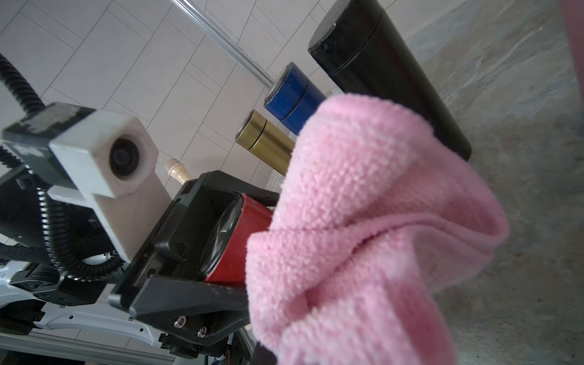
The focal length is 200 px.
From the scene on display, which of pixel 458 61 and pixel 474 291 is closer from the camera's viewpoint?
pixel 474 291

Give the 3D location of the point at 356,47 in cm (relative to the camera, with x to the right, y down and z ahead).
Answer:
(6.5, -12.1, 18.2)

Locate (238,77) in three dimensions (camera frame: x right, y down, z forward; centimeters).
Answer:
(-17.6, -42.9, 80.7)

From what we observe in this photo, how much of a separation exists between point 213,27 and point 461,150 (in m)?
0.836

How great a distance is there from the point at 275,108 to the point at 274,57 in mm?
558

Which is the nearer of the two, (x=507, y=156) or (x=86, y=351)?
(x=507, y=156)

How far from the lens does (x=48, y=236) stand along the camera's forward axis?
0.395 ft

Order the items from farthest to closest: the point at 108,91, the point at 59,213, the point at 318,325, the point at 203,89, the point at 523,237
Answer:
1. the point at 203,89
2. the point at 108,91
3. the point at 523,237
4. the point at 59,213
5. the point at 318,325

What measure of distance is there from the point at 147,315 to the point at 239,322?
0.170ft

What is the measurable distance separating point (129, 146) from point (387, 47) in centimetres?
21.5

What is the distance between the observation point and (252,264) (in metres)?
0.063

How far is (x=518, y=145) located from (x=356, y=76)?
191 mm

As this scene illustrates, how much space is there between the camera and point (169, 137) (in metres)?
0.712

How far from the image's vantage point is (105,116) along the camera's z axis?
0.341ft

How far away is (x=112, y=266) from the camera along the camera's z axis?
0.481 ft

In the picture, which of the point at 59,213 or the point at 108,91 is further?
the point at 108,91

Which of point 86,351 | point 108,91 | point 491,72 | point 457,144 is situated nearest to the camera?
point 457,144

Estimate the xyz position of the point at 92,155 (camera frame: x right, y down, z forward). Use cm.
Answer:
(-8.2, -1.6, 8.8)

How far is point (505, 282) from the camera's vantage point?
18.3cm

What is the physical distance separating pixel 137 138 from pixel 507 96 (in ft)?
1.275

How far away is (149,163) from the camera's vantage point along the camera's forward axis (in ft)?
0.377

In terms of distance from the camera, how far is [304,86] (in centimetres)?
26.9

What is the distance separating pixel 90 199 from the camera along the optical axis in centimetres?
10.4
